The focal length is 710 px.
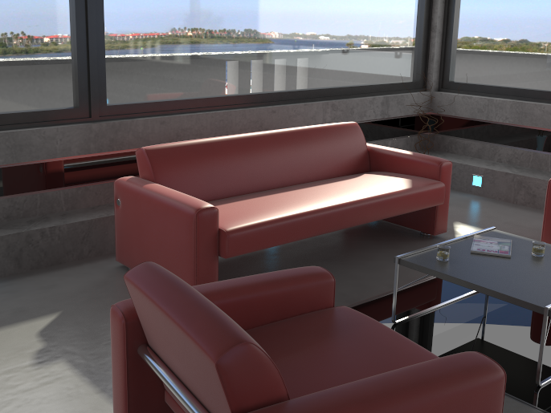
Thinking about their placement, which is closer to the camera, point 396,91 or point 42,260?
point 42,260

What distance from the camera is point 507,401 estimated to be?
11.7ft

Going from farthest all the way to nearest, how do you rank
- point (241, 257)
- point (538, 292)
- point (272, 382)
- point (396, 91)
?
point (396, 91)
point (241, 257)
point (538, 292)
point (272, 382)

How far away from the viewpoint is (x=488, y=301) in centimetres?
477

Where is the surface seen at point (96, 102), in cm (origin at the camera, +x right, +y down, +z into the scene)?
(-141, -82, 553)

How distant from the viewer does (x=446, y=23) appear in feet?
26.4

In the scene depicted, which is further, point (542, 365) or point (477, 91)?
point (477, 91)

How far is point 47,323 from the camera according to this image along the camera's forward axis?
166 inches

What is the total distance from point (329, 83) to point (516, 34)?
204cm

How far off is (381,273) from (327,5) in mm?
3102

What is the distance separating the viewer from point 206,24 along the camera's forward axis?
6.14 m

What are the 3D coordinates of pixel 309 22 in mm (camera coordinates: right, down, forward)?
(333, -1806, 6937)

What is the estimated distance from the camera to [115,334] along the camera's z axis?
286 cm

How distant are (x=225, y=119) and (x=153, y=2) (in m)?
1.20

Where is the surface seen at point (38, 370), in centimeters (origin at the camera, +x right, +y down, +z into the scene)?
(-123, 85, 366)

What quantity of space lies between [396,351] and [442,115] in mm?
5706

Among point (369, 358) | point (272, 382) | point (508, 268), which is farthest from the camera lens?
point (508, 268)

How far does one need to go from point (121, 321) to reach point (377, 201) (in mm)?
2873

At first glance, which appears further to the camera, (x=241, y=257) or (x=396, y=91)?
(x=396, y=91)

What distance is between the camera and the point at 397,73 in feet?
26.1

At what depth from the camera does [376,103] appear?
7618 millimetres

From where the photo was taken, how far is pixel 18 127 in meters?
5.15

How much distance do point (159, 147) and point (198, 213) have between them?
0.97m
